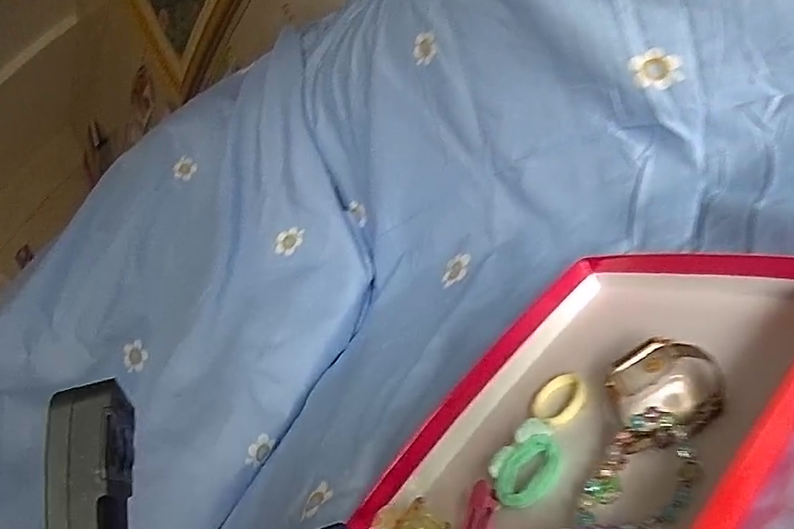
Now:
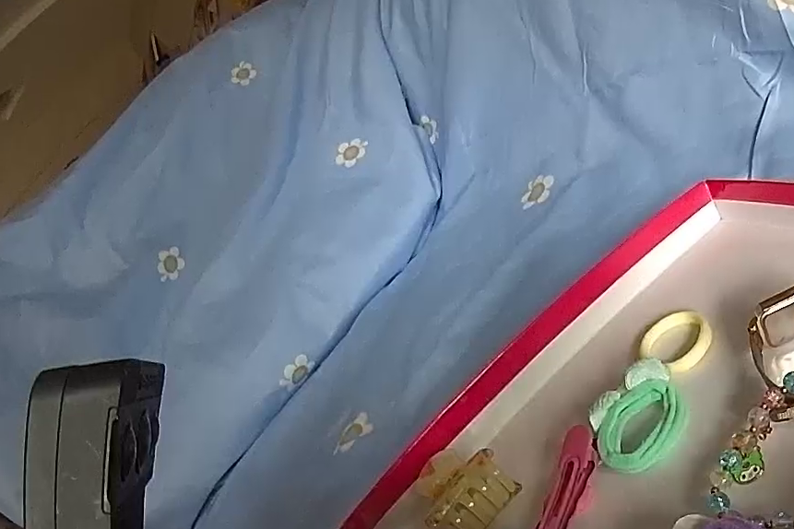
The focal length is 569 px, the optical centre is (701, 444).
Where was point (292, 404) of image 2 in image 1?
[260, 478]
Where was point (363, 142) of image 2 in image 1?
[299, 231]
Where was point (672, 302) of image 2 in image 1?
[559, 366]
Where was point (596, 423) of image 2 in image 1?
[495, 473]
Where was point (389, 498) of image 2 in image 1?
out of view
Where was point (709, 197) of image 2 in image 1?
[588, 272]
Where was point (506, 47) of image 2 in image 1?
[419, 136]
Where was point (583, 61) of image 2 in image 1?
[486, 146]
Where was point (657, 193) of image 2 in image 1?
[556, 266]
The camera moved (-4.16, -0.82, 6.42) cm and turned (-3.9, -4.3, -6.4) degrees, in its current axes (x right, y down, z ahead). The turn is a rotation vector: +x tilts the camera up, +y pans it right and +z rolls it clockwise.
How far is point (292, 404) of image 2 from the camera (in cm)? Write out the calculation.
Same point in image 1: (260, 478)
Lens distortion: too large to triangulate
Depth ≈ 51.6 cm
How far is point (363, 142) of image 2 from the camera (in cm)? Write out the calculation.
Same point in image 1: (299, 231)
Lens distortion: too large to triangulate
Depth ≈ 60.6 cm
